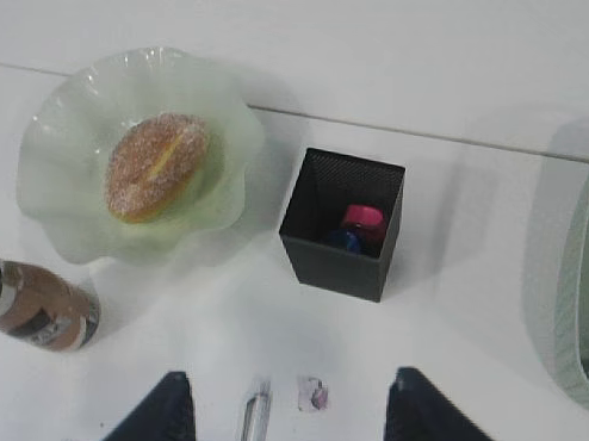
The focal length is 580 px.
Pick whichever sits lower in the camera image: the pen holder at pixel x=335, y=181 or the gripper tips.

The gripper tips

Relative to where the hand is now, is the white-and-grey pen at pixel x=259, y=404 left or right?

Left

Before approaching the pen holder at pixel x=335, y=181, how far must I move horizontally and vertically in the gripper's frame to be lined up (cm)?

4.4 cm right; 5.6 cm down

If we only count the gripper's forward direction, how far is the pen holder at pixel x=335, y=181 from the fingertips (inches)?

Approx. 13.2 in

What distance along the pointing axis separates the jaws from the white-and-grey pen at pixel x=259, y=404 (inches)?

Approx. 10.7 in

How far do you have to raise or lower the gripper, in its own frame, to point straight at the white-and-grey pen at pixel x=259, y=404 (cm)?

21.8 cm down

